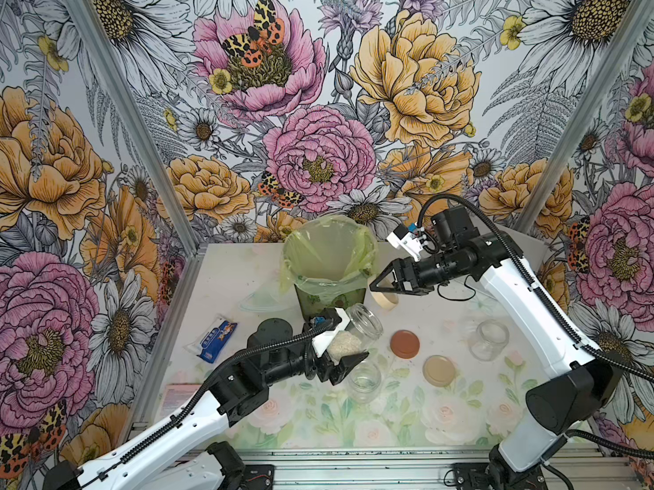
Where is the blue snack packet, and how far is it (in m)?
(210, 342), 0.951 m
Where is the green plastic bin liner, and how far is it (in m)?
(331, 258), 0.938 m
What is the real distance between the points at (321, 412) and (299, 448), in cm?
9.6
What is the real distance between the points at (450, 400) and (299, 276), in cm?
51.1
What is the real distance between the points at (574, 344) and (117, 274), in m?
0.98
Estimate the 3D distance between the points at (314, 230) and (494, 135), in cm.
58.5
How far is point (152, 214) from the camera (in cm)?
102.1
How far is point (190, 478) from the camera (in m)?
0.58
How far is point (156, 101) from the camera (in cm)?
88.5
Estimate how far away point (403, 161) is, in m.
1.02
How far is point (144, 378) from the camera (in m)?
0.96
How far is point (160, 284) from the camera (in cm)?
106.6
